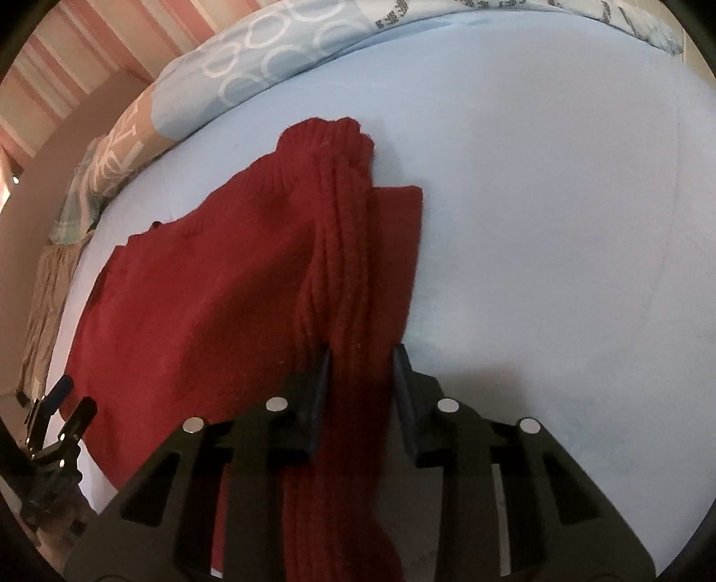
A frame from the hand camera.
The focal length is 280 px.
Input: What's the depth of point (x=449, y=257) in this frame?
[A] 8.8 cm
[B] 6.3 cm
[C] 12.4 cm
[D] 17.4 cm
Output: [C]
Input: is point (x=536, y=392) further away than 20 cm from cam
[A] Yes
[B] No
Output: [B]
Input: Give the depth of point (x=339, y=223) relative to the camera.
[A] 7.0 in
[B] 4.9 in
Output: [B]
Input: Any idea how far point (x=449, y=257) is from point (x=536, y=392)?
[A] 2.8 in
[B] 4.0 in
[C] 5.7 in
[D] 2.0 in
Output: [A]
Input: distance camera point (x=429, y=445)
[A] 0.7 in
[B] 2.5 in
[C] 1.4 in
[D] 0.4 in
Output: [B]
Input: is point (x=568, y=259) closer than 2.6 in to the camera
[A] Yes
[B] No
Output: [B]
